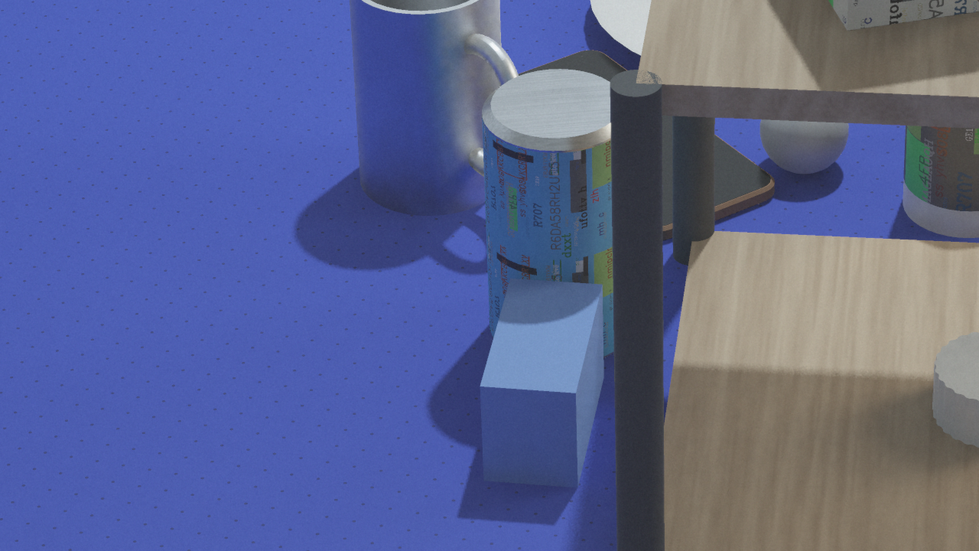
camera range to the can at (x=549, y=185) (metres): 1.62
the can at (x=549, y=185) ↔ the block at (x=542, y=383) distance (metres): 0.09
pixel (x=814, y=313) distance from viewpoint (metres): 1.69
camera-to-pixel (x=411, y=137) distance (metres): 1.76
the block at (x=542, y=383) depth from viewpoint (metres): 1.58
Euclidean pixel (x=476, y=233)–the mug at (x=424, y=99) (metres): 0.07
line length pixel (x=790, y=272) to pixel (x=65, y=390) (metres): 0.33
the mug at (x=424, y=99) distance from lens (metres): 1.75
